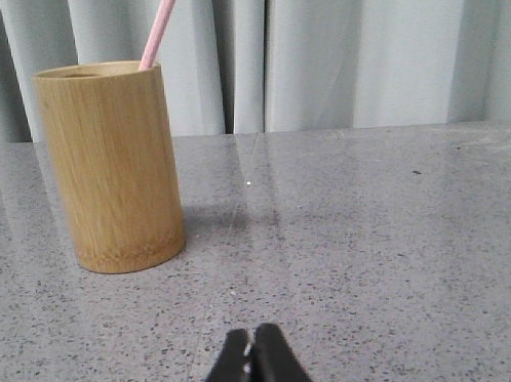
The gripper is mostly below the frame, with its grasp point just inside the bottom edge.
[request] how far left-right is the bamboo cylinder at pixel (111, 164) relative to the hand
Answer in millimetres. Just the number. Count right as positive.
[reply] -88
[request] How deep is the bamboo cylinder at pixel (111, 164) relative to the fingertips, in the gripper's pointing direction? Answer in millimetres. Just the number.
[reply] 200
